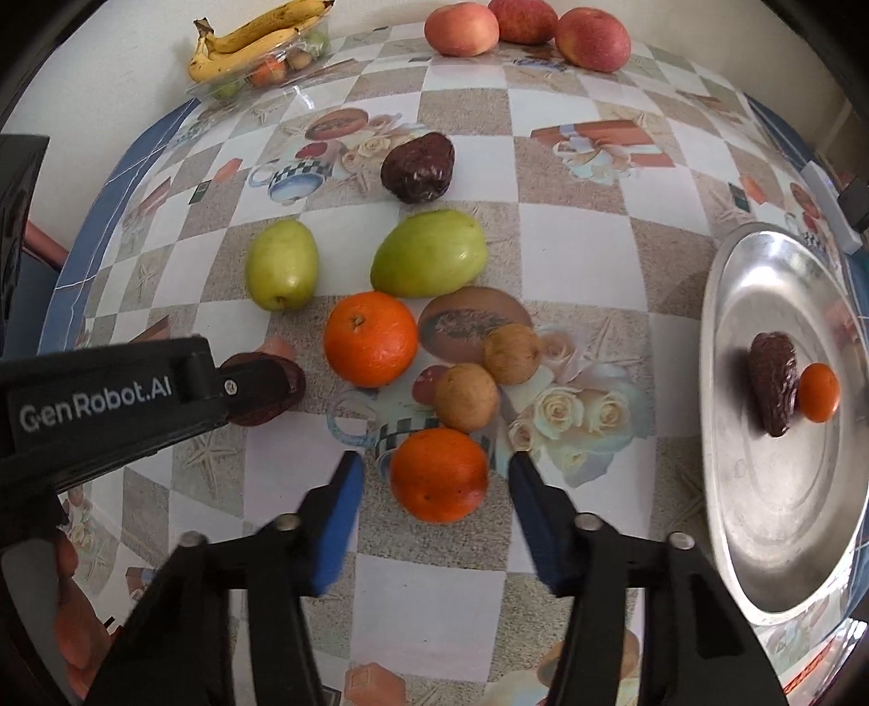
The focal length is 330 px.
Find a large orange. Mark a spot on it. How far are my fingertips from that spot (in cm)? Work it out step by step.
Where the fingertips would meet: pixel (435, 465), depth ≈ 12.9 cm
Large orange: pixel (371, 338), depth ≈ 11.9 cm
Ahead = object depth - fingertip depth = 11.9 - 12.9 = -1.0 cm
Right of the fingertips ≈ -2.3 cm
Down from the fingertips ≈ -4.9 cm
Straight-line distance = √(ahead² + right² + down²) = √((-1.0)² + (-2.3)² + (-4.9)²) = 5.5 cm
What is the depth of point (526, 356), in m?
0.121
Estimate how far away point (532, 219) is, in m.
0.155
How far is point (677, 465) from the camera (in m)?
0.118
